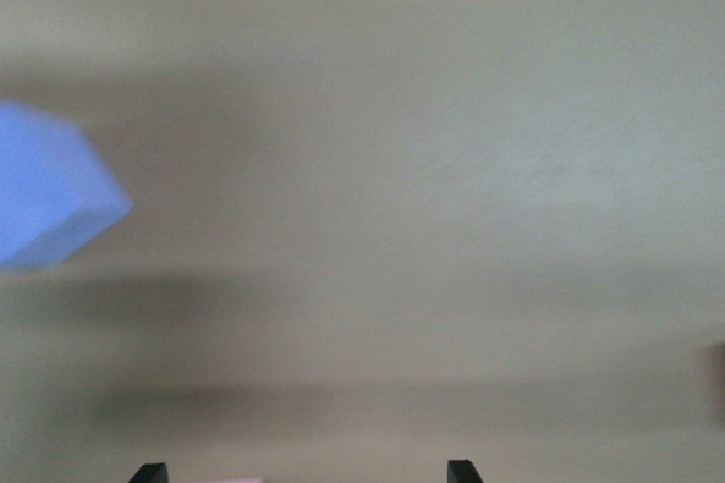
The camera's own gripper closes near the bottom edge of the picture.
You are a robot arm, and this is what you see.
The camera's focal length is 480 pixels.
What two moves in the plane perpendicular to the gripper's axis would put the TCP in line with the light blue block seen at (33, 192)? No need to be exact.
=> left 14 cm, up 10 cm
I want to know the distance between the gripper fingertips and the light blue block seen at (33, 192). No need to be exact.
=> 19 cm
